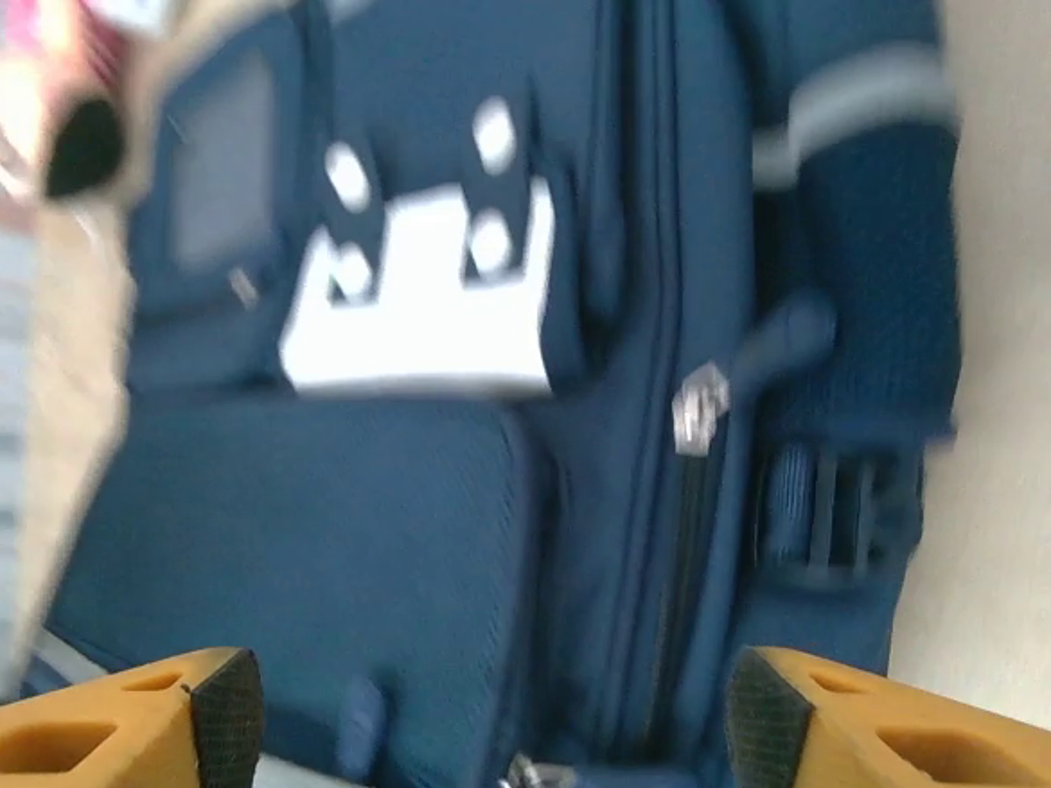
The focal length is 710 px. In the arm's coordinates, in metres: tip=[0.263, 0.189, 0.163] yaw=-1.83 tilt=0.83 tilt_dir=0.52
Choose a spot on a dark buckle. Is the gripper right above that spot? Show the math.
Dark buckle: at (839, 512)
Spot straight below the gripper: (738, 597)
Error right in the image ≈ 0.021 m
Error up in the image ≈ 0.020 m
Image right, in the arm's axes = (cos(yaw), sin(yaw)) = (cos(-1.83), sin(-1.83)) = (-0.256, -0.967)
Image up, in the arm's axes = (-sin(yaw), cos(yaw)) = (0.967, -0.256)
Move = error right × image right + error up × image up = 0.021 × (-0.256, -0.967) + 0.020 × (0.967, -0.256) = (0.014, -0.025) m
Goal = tip + move = (0.263, 0.189) + (0.014, -0.025) = (0.277, 0.164) m
Length of the move = √(0.014² + (-0.025)²) = 0.029 m
Lined up (within 0.02 m)? 0.029 ≥ 0.02, so no
